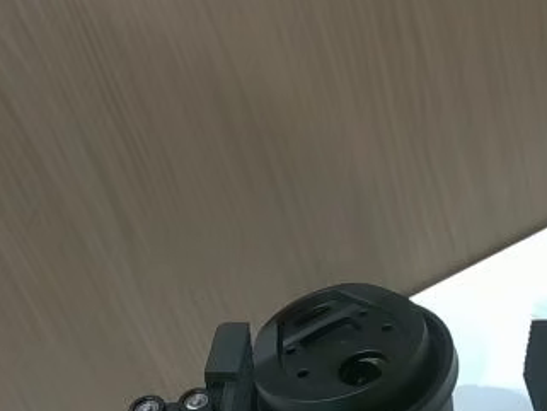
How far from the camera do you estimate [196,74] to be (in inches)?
15.25

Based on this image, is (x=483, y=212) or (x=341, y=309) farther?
(x=483, y=212)

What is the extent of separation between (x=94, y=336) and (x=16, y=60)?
162mm

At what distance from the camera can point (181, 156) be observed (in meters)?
0.40

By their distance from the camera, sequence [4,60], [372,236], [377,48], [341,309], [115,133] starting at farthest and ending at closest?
[372,236] → [377,48] → [115,133] → [4,60] → [341,309]

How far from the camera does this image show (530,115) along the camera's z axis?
0.47 metres

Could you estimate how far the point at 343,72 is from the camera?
1.354 ft

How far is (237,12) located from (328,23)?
5.5 cm

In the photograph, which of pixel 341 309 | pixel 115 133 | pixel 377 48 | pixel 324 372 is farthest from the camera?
pixel 377 48

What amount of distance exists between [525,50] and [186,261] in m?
0.27

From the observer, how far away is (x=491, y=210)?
478mm

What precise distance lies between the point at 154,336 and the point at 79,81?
6.26 inches

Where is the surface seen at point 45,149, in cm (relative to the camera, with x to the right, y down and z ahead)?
(-12.0, -3.0, 37.6)

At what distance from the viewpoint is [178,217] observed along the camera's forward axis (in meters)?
0.41

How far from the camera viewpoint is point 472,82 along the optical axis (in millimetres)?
443

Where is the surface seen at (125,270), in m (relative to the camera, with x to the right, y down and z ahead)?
(-0.085, 0.038, 0.408)

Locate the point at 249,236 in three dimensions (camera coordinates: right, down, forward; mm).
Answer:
(-14, 19, 426)

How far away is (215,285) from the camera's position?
428mm

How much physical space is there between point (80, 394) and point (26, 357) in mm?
41

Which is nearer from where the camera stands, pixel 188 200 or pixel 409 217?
pixel 188 200

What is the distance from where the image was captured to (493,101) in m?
0.45

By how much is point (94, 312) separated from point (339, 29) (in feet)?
0.73

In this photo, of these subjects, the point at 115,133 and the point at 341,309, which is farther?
the point at 115,133
